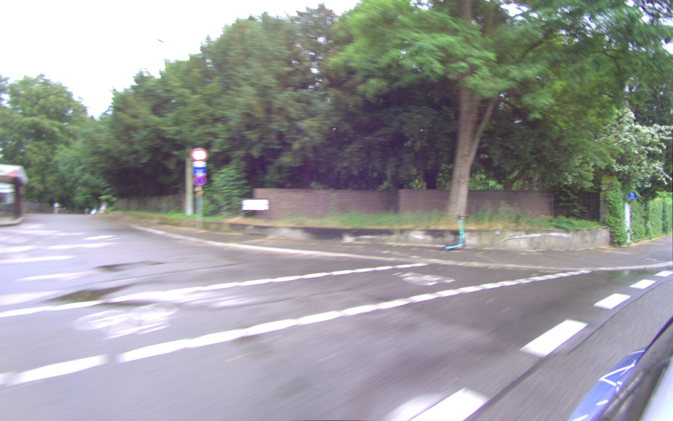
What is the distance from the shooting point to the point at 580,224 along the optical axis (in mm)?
14876

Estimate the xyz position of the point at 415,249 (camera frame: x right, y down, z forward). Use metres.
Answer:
(2.82, 1.41, 11.76)

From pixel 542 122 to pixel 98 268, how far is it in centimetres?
1701

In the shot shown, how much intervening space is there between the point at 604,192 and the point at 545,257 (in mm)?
8045

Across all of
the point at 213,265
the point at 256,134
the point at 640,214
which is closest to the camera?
the point at 213,265

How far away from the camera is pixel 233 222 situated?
15285 mm

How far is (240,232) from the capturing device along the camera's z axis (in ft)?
49.2

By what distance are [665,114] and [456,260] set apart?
16674 mm

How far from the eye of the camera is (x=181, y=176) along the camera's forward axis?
23.6 meters

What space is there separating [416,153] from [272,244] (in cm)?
983

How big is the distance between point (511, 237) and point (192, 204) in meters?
16.1

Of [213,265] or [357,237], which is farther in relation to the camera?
[357,237]

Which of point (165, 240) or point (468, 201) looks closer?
point (165, 240)

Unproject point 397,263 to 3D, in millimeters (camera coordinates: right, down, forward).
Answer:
(1826, 1523, 9663)

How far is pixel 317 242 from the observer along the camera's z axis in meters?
12.9

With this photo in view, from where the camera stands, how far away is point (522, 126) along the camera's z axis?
13890 mm

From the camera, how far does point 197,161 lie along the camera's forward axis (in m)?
16.4

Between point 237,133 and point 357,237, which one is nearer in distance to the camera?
point 357,237

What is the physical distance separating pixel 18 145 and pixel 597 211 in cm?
6861

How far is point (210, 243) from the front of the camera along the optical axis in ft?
42.7

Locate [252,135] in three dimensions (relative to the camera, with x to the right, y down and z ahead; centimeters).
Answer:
(-324, -280, 1422)

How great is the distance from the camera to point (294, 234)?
1391 cm

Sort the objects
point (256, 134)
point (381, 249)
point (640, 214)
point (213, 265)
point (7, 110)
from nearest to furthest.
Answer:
point (213, 265), point (381, 249), point (256, 134), point (640, 214), point (7, 110)
